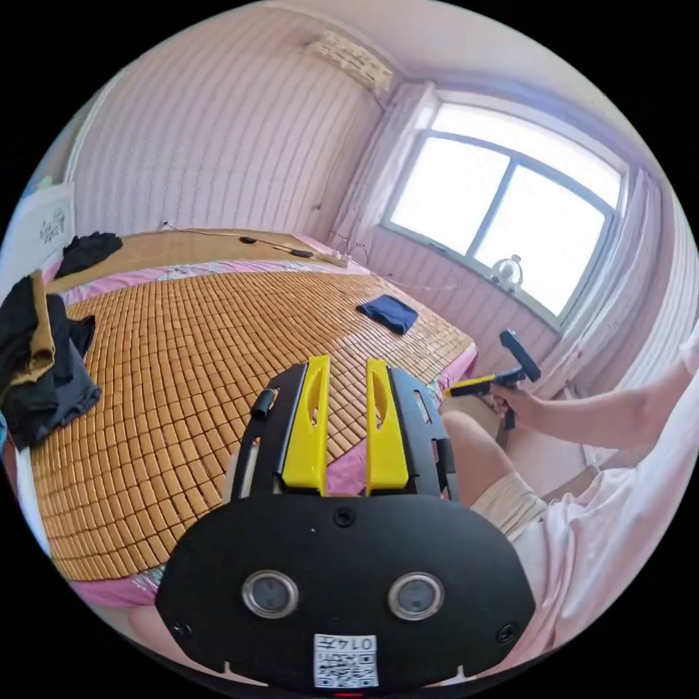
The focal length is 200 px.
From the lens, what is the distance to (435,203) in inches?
72.78

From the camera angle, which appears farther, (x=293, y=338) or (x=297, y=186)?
(x=297, y=186)

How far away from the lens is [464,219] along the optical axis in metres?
1.721

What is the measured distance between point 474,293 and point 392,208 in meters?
1.462

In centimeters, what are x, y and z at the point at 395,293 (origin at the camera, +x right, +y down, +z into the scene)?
(31.2, -47.1, 146.7)

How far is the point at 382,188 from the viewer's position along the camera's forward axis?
1.930 m

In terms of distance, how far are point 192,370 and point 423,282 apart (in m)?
2.151

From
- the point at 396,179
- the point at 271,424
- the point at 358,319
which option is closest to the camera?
the point at 271,424

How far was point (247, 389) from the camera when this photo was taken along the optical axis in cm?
43.8

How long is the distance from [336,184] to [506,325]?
251.2 cm

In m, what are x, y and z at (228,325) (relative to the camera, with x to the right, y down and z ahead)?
(-0.395, -0.097, 0.580)

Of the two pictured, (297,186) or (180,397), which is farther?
(297,186)

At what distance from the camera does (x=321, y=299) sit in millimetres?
945

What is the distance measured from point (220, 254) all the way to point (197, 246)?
262 millimetres

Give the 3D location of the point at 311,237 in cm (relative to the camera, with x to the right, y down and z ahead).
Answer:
(-53.9, -152.6, 235.5)

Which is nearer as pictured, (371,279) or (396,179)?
(371,279)

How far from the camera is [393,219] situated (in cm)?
221.3

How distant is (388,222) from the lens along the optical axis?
87.62 inches

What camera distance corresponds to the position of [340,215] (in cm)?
230.1

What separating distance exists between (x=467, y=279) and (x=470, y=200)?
3.117 ft

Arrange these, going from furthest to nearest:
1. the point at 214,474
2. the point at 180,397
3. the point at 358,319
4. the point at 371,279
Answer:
the point at 371,279 > the point at 358,319 > the point at 180,397 > the point at 214,474

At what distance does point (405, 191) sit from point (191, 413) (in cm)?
290.1

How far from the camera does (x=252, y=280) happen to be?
87.0 cm
